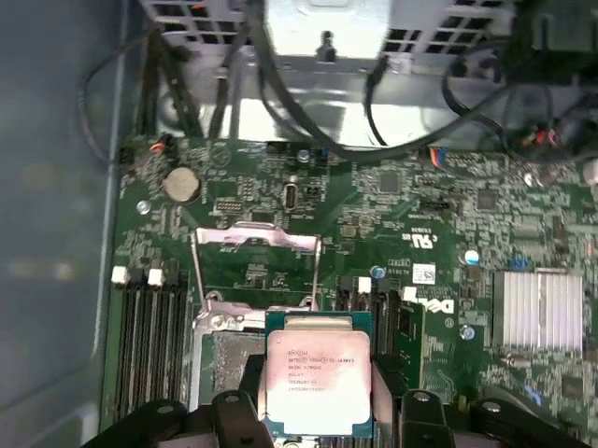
1. Which has the larger depth value, the surface at (507,17) or the surface at (311,72)?
From the camera's viewpoint, the farther of the surface at (507,17) and the surface at (311,72) is the surface at (311,72).
2. I'd like the distance from the camera to the surface at (377,192). Give it in cm.
The camera sees the surface at (377,192) at a depth of 22.0cm.
3. Could you check if the surface at (426,293) is closer to the camera than 31cm? (Y/N)
Y
4. How far is the surface at (595,89) from the surface at (507,17)? Give it in cm.
The real-world distance between the surface at (595,89) and the surface at (507,17) is approximately 7.9cm.
5. Report the depth value at the surface at (595,89). Give it in cm.
Along the camera's viewing axis, the surface at (595,89) is 21.9cm out.
